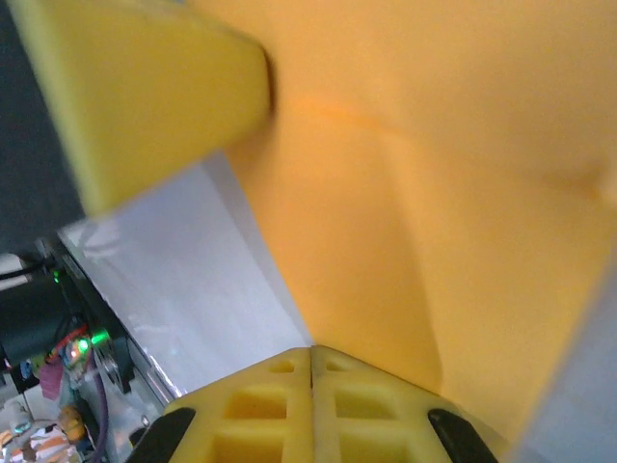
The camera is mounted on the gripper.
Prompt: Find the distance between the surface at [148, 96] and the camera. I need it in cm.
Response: Approximately 6 cm

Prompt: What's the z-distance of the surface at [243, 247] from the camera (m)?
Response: Approximately 0.11 m

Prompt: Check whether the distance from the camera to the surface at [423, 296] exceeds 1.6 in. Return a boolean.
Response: True

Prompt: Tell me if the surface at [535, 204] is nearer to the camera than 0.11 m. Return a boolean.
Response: True

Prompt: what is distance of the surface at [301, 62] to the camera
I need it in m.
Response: Approximately 0.07 m

